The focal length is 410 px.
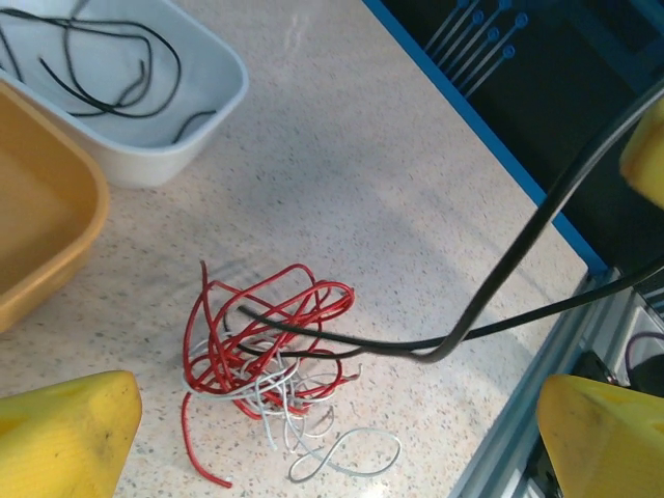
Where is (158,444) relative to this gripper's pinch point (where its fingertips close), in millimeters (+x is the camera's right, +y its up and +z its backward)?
(-111, -89, -159)

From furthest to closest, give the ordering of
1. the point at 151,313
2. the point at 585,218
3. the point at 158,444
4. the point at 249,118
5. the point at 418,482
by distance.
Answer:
the point at 585,218, the point at 249,118, the point at 418,482, the point at 151,313, the point at 158,444

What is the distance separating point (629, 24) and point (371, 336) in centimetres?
52.2

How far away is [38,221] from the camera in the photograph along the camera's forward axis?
275mm

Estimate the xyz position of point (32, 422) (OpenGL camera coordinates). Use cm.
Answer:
(-5.1, -3.0, -6.9)

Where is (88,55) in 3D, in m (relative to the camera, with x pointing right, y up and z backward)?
(-0.219, 0.174, -0.360)

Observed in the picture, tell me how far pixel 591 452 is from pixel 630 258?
26.71 inches

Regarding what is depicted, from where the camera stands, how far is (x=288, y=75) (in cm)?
48.4

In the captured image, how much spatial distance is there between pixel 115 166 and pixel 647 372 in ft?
1.528

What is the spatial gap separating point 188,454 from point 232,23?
1.520ft

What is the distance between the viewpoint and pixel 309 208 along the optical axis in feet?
1.315

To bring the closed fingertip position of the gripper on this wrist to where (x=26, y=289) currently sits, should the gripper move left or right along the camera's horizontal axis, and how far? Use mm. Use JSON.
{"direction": "left", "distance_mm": 155}

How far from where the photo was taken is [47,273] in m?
0.208

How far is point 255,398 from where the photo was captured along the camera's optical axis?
27.2 centimetres

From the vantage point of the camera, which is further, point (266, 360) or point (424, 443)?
point (424, 443)

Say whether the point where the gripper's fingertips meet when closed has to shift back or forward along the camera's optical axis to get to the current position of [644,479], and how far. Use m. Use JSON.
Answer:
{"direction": "back", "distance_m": 0.030}

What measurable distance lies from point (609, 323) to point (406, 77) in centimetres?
45.7

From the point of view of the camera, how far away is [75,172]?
10.05 inches

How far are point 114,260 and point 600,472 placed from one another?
30.3 centimetres

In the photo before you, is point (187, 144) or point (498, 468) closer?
point (187, 144)

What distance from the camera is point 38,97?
0.830ft

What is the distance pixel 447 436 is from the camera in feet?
1.148

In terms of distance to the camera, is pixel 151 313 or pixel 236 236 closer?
pixel 151 313

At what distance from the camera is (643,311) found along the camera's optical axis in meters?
0.606

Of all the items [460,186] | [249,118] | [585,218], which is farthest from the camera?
[585,218]

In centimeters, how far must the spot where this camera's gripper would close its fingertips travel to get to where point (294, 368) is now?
22.3

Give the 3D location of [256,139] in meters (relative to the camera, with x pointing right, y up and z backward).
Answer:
(-0.077, 0.111, -0.411)
